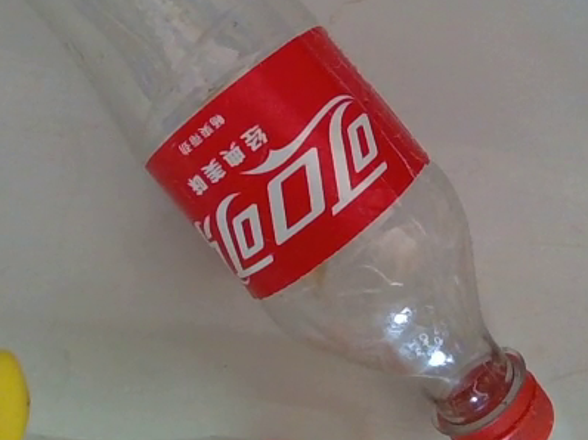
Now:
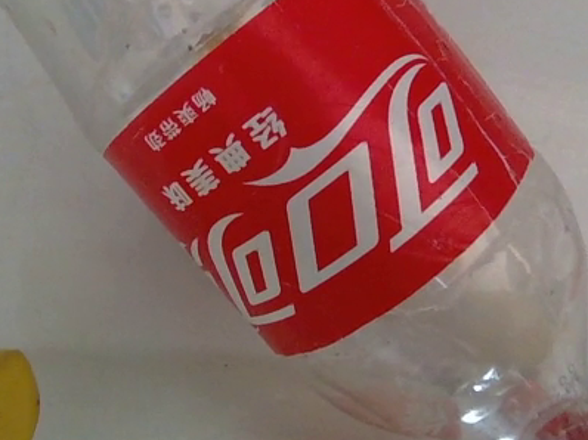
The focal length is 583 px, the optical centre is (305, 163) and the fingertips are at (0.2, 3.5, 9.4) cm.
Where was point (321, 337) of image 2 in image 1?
[289, 277]
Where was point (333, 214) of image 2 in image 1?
[296, 191]
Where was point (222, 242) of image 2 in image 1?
[226, 214]
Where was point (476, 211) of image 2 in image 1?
[386, 191]
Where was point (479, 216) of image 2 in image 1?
[388, 194]
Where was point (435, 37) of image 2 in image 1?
[360, 86]
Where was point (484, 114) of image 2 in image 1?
[392, 134]
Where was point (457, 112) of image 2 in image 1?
[373, 131]
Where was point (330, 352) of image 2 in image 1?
[295, 287]
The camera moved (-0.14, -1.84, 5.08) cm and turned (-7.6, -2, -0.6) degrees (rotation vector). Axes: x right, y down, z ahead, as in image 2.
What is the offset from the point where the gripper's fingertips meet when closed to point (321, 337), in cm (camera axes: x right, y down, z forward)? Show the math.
Match in image 1: (289, 277)
Lens distortion: small
Corrected for the turn = (289, 277) rotated by (7.6, 2, 0.6) degrees = (309, 198)
Disparity in y = 198 - 337 = -139 px
Pixels from centre = 198 - 163 = 35 px
Depth = (focal length * move down - pixels from centre * move ahead) / disparity = (583 * (-1.84) - 35 * 5.08) / (-139) = (-1072.72 - 177.8) / (-139) = -1250.52 / (-139) = 9.0 cm
Right of the camera = (x - centre x) * depth / focal length = (321 - 305) * 9.0 / 583 = 0.2 cm
Down from the camera = (y - centre y) * depth / focal length = (337 - 163) * 9.0 / 583 = 2.7 cm
Offset = (right, down, depth) - fingertips = (0.2, 2.7, 9.0) - (0.2, 3.5, 9.4) = (0.0, -0.8, -0.4) cm
Between the fingers? yes
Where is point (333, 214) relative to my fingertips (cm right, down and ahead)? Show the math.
Match in image 1: (296, 191)
Lens distortion: small
Corrected for the turn = (296, 191) rotated by (7.6, 2, 0.6) degrees = (316, 114)
Disparity in y = 114 - 214 = -100 px
Pixels from centre = 114 - 163 = -49 px
Depth = (focal length * move down - pixels from centre * move ahead) / disparity = (583 * (-1.84) - (-49) * 5.08) / (-100) = (-1072.72 - (-248.92)) / (-100) = -823.8 / (-100) = 8.2 cm
Right of the camera = (x - centre x) * depth / focal length = (333 - 305) * 8.2 / 583 = 0.4 cm
Down from the camera = (y - centre y) * depth / focal length = (214 - 163) * 8.2 / 583 = 0.7 cm
Offset = (right, down, depth) - fingertips = (0.4, 0.7, 8.2) - (0.2, 3.5, 9.4) = (0.2, -2.8, -1.2) cm
Between the fingers? no
